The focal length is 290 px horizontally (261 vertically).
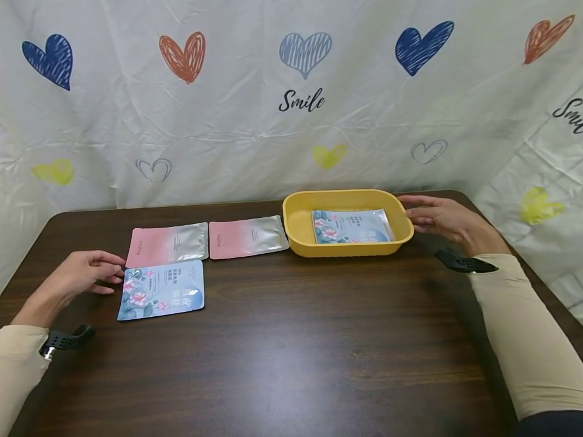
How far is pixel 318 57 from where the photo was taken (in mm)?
468

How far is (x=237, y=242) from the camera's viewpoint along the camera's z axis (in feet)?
1.95

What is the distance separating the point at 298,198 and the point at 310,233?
9.3 centimetres

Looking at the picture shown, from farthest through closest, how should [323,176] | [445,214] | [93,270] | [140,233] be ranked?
1. [323,176]
2. [140,233]
3. [445,214]
4. [93,270]

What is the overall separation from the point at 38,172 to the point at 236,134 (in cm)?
43.5

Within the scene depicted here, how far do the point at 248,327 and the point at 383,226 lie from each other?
36.4cm

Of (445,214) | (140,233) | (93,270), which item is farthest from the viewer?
(140,233)

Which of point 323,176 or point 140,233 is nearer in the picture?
point 140,233

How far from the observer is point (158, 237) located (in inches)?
23.47

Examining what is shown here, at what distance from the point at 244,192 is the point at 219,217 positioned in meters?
0.09

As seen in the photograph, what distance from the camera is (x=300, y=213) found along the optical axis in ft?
2.14

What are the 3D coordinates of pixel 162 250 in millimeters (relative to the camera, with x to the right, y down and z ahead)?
(-270, 75, 573)

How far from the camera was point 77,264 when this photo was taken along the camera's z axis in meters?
0.44

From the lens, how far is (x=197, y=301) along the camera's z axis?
49.5cm

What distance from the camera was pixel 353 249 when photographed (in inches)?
22.65

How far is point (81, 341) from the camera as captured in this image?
391 millimetres

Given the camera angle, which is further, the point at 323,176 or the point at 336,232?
the point at 323,176

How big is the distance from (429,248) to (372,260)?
0.427 feet

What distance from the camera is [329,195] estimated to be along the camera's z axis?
65.0 centimetres

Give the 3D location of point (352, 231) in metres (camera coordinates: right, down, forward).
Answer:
(0.128, 0.030, 0.624)

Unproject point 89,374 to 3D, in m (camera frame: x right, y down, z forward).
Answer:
(-0.307, 0.265, 0.405)

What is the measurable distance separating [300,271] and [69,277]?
1.286 ft

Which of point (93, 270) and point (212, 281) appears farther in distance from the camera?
point (212, 281)
